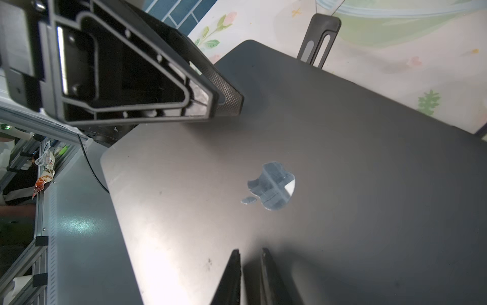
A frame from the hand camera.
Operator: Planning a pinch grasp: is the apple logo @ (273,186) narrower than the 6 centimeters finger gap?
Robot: Yes.
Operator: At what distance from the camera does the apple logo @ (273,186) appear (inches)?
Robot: Approximately 4.6 inches.
